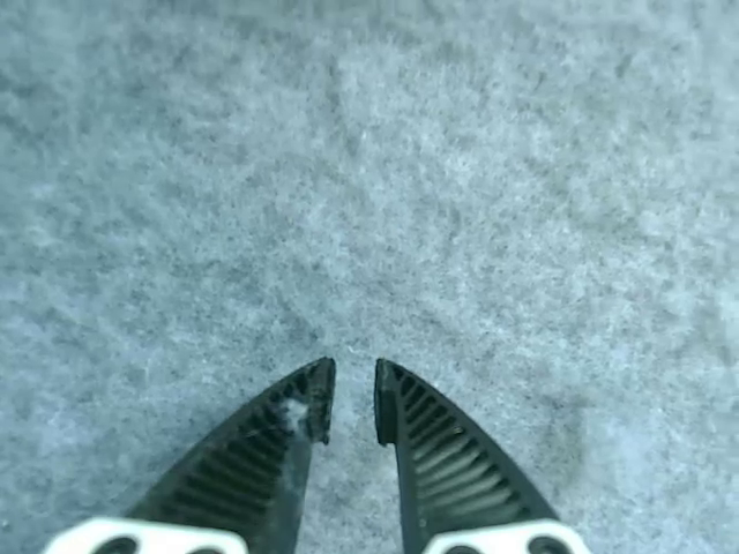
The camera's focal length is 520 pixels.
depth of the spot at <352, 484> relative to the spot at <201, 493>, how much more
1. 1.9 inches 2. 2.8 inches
1
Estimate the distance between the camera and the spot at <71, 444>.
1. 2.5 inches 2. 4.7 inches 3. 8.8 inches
2
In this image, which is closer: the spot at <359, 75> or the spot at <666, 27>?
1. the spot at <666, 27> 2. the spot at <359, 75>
2
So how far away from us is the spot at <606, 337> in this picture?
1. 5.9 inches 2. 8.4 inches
1
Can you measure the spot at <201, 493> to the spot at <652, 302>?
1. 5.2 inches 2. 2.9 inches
1
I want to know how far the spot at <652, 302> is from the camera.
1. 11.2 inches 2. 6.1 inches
2
